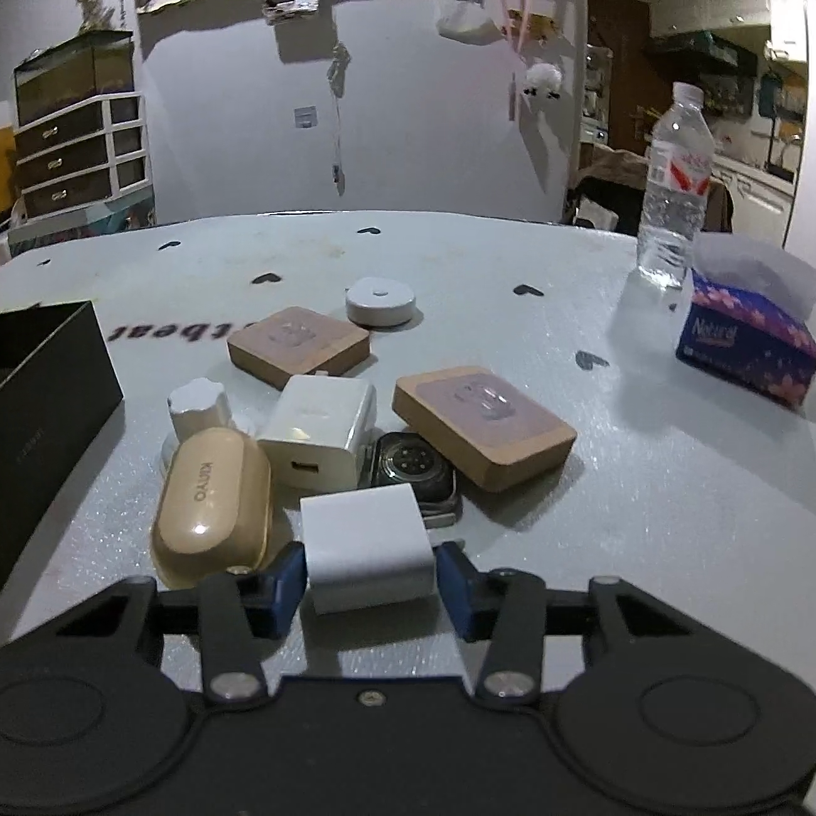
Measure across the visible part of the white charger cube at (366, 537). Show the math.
True span ≈ 3.6 cm
Endpoints: (359, 490), (376, 605)
Apparent span = √((376 - 359)² + (605 - 490)²) = 116 px
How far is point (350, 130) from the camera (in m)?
0.954
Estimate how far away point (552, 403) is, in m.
0.247
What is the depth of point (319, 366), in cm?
25.5
